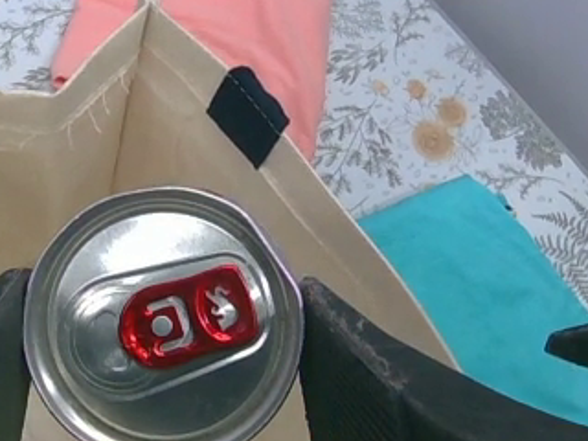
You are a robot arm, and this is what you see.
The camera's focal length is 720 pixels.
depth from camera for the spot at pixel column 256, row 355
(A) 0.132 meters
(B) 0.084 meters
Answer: A
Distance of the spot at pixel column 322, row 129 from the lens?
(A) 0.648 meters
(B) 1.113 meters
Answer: A
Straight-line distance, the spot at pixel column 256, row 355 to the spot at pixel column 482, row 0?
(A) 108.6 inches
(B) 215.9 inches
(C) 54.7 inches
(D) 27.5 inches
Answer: D
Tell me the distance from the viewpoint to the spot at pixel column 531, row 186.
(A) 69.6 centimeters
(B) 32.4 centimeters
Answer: A
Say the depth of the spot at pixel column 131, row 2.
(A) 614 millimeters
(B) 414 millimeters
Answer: A
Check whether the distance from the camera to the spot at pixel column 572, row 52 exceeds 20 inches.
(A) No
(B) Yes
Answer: B
